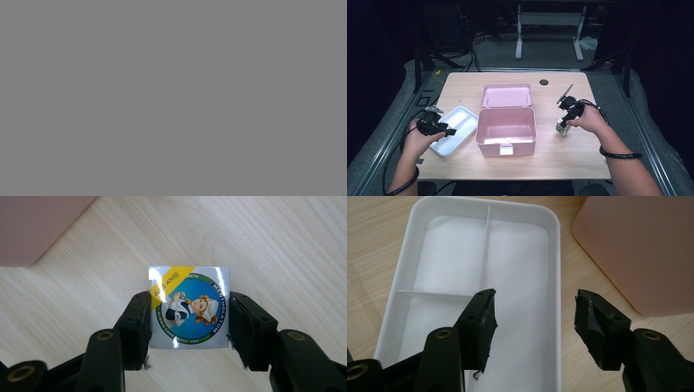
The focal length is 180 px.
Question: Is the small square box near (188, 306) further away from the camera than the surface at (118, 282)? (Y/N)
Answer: N.

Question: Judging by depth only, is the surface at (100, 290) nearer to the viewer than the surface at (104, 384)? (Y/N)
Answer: N.

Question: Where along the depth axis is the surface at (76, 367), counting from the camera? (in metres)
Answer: 0.064

